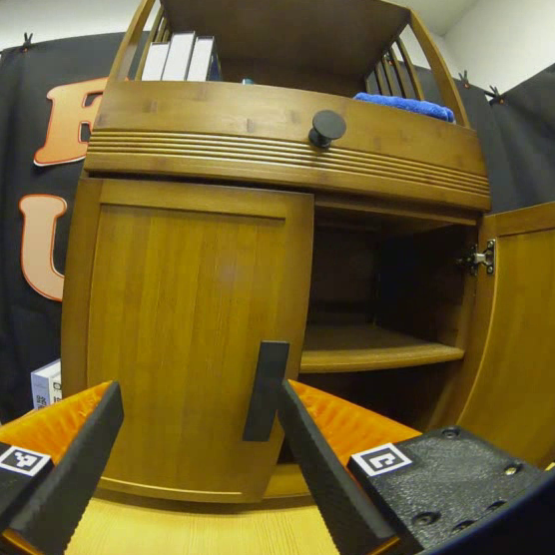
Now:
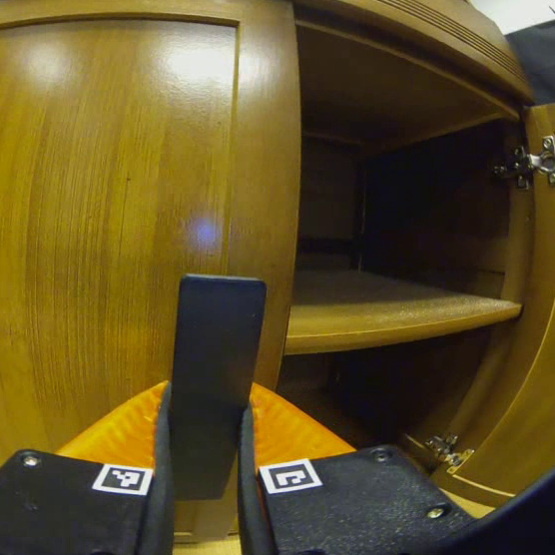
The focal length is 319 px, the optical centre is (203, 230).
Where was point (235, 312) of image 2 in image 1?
[281, 353]
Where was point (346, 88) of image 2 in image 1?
[354, 217]
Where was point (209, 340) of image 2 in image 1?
[271, 363]
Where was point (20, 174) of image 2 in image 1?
[188, 295]
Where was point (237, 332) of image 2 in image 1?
[282, 360]
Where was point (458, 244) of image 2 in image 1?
[433, 308]
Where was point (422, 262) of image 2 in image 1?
[413, 319]
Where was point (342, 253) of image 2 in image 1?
[363, 311]
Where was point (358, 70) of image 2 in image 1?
[358, 214]
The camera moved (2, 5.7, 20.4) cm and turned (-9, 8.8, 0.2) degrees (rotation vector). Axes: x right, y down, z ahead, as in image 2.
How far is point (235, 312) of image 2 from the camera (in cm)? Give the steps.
In image 1: (281, 353)
Lens distortion: too large to triangulate
Depth by eye ≈ 11.0 cm
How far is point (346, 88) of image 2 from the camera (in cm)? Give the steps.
In image 1: (354, 217)
Lens distortion: too large to triangulate
Depth by eye ≈ 24.8 cm
